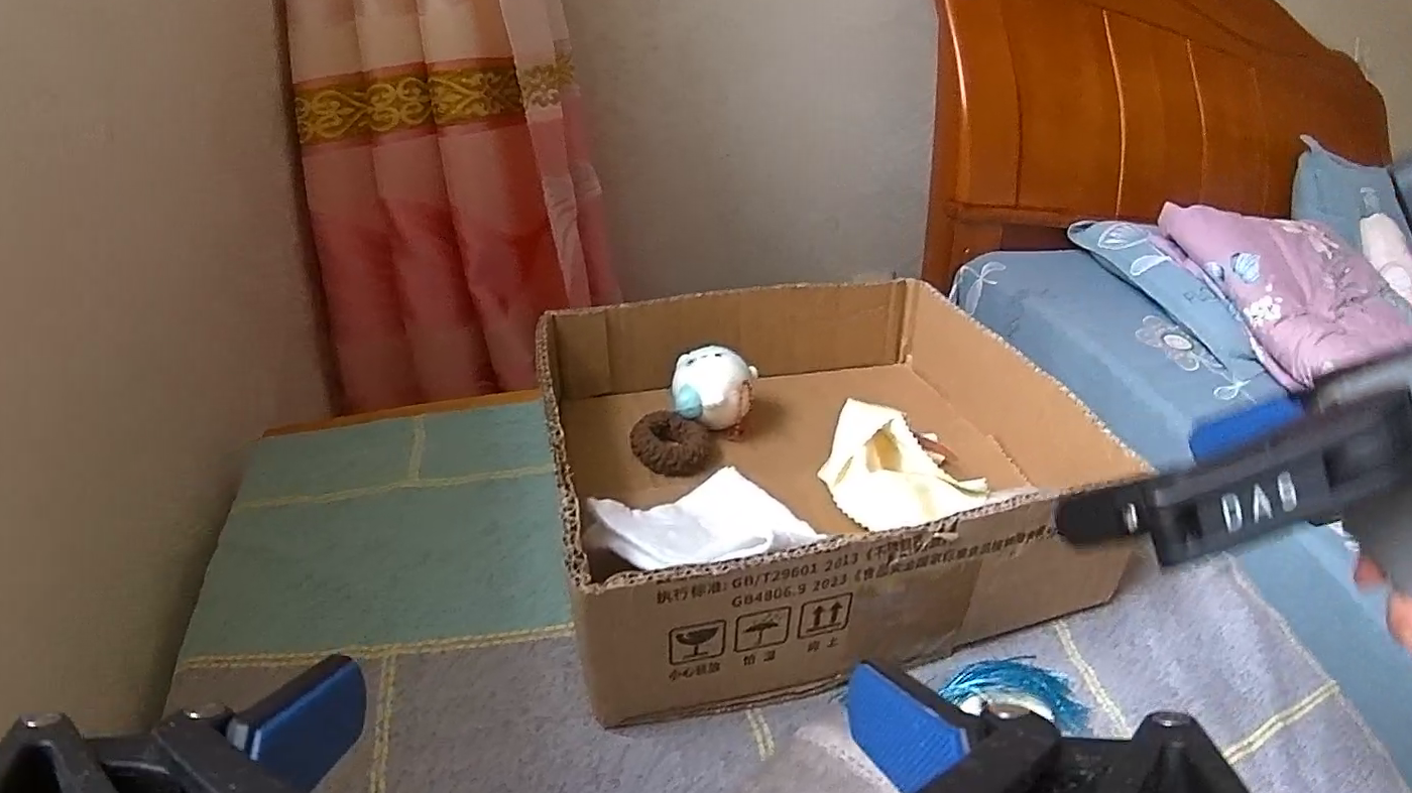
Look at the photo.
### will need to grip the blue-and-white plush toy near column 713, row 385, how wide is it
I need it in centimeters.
roughly 4.5 centimeters

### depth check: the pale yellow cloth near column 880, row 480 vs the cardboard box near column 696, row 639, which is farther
The pale yellow cloth sits farther back.

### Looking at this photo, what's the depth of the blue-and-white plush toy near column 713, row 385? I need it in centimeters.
It's 39.8 centimeters away.

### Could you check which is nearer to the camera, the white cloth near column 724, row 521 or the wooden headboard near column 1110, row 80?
Closer: the white cloth

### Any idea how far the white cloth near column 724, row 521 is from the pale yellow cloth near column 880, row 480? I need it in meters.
Best guess: 0.074 meters.

